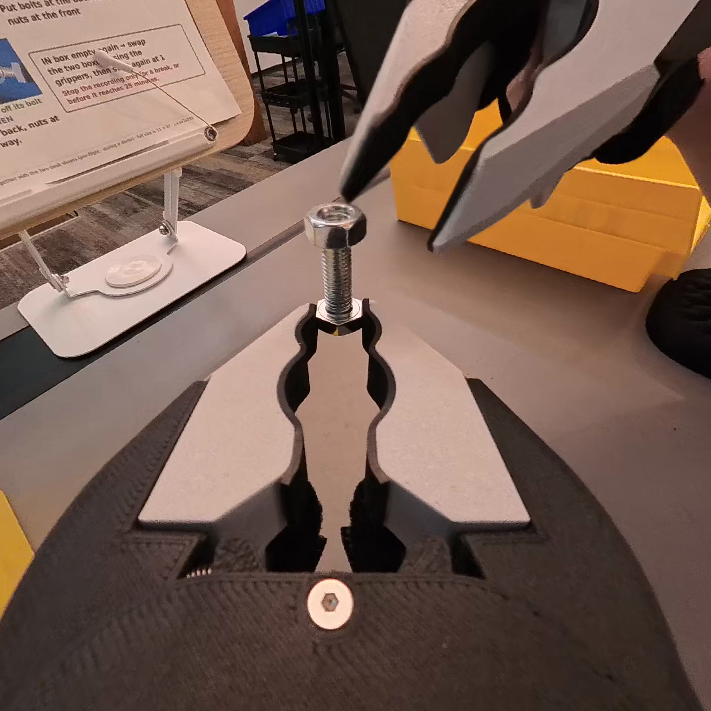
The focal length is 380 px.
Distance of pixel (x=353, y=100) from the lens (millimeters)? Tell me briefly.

Close to 3288 millimeters.

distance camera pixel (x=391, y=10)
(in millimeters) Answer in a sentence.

That's 874 millimeters.

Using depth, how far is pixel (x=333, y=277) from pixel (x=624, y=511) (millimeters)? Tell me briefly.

About 224 millimeters, straight-line.

